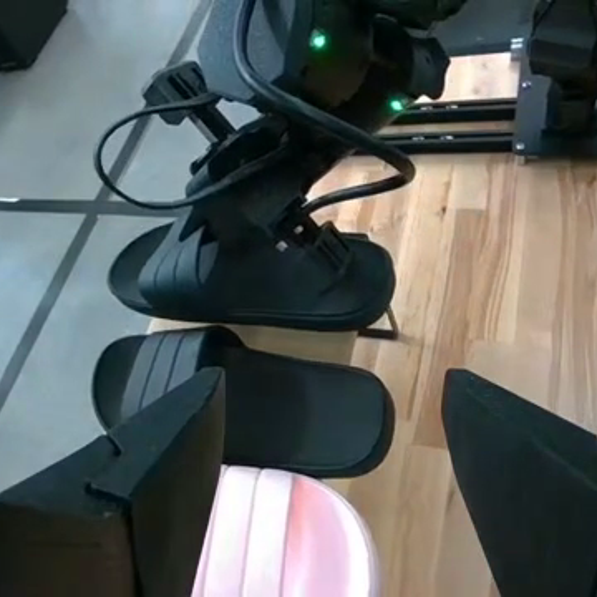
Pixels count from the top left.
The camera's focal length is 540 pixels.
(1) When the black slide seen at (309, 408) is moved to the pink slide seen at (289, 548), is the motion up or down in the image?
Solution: down
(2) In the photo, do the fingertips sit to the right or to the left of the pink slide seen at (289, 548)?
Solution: right
